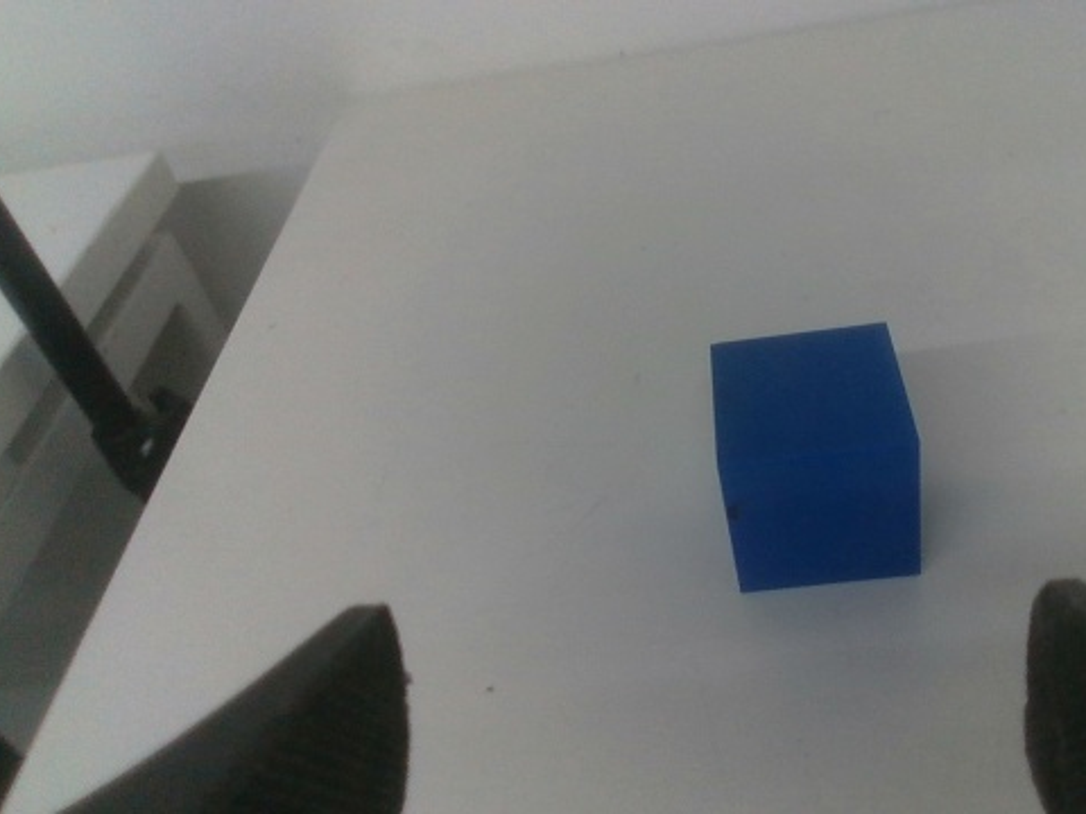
If the robot picked up the blue cube at pixel (811, 460), it would carry it to the dark stand at pixel (71, 340) by moving it to the left in the frame.
versus the blue cube at pixel (811, 460), the dark stand at pixel (71, 340) in camera depth: farther
